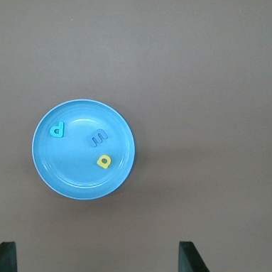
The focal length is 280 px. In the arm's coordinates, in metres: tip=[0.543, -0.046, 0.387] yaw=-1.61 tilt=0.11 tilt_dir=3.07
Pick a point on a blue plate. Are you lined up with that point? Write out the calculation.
Blue plate: pixel (79, 172)
Spot straight below the gripper: (111, 136)
Gap right in the picture ≈ -0.066 m
Gap up in the picture ≈ -0.071 m
Picture right, in the arm's axes = (cos(yaw), sin(yaw)) = (cos(-1.61), sin(-1.61)) = (-0.039, -0.999)
Picture up, in the arm's axes = (-sin(yaw), cos(yaw)) = (0.999, -0.039)
Move = gap right × picture right + gap up × picture up = -0.066 × (-0.039, -0.999) + (-0.071) × (0.999, -0.039) = (-0.068, 0.069) m
New position = tip + move = (0.543, -0.046) + (-0.068, 0.069) = (0.475, 0.023) m
Length of the move = √((-0.068)² + 0.069²) = 0.097 m
Lined up (within 0.02 m)? 0.097 ≥ 0.02, so no
